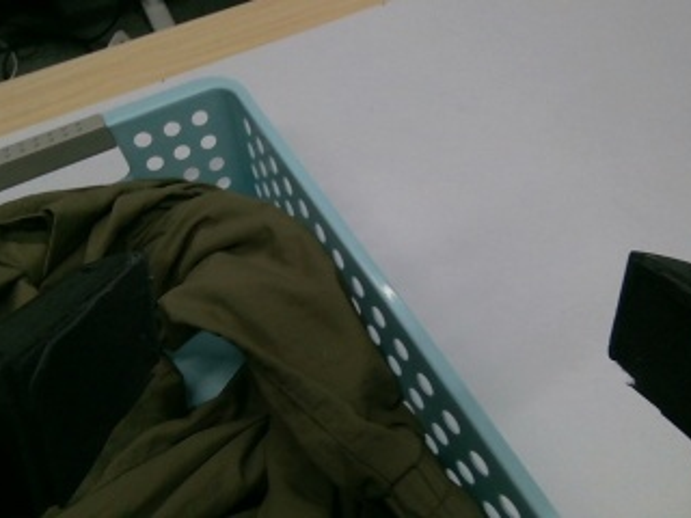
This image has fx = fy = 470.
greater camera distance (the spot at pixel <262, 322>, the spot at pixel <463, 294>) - The spot at pixel <463, 294>.
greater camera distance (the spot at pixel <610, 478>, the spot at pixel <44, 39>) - The spot at pixel <44, 39>.
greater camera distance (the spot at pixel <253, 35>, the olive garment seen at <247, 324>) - The spot at pixel <253, 35>.
